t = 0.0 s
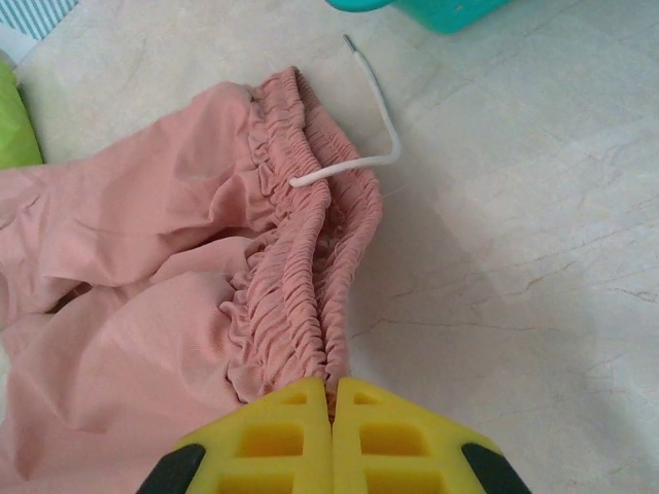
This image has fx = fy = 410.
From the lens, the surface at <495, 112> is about 24.4 centimeters away.
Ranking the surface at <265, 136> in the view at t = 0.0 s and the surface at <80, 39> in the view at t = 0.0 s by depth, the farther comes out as the surface at <80, 39> in the view at t = 0.0 s.
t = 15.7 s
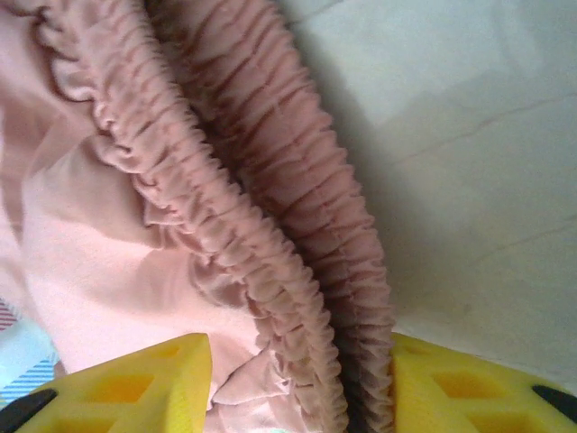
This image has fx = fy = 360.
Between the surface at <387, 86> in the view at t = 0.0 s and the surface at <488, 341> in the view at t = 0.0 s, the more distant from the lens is the surface at <387, 86> in the view at t = 0.0 s.
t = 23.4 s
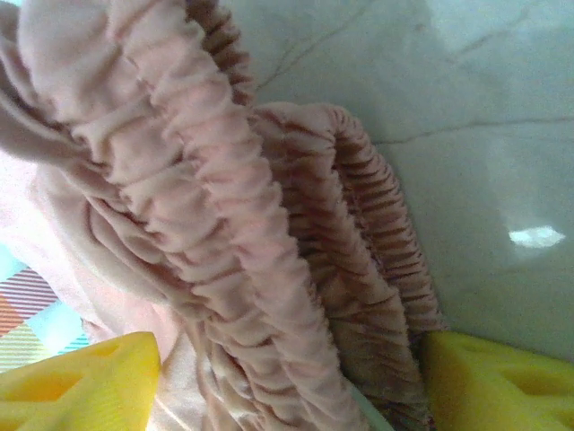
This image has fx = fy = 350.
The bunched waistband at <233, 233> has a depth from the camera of 6.5 centimeters.
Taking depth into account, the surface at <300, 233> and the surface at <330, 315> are 2.2 centimeters apart.
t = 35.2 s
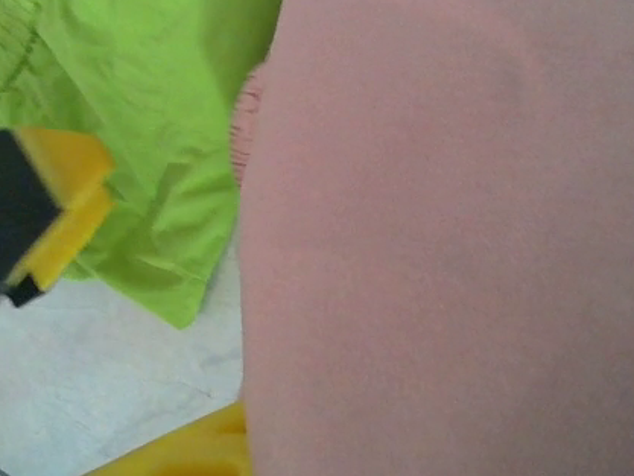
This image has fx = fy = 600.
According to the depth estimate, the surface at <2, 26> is 35.5 centimeters from the camera.
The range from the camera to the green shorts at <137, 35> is 28.3 centimeters.
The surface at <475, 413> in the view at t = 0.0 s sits 23.9 centimeters from the camera.
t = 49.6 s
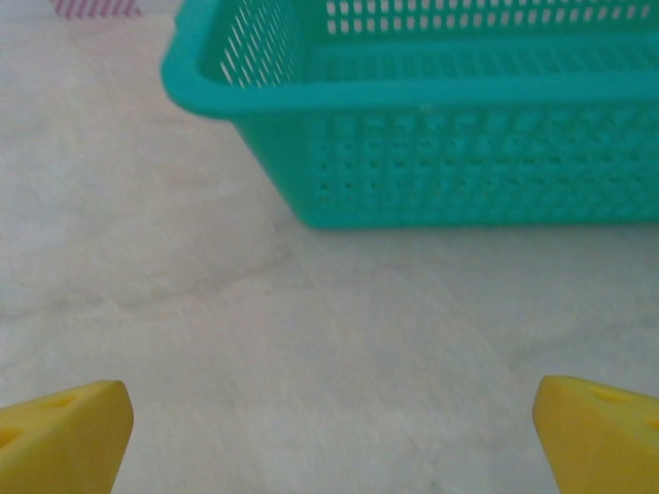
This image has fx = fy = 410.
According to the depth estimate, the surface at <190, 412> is 17.1 centimeters from the camera.
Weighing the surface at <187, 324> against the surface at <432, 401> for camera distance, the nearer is the surface at <432, 401>.
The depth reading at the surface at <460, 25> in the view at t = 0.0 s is 24.6 centimeters.
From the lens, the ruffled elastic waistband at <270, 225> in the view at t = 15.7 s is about 7.8 centimeters away.
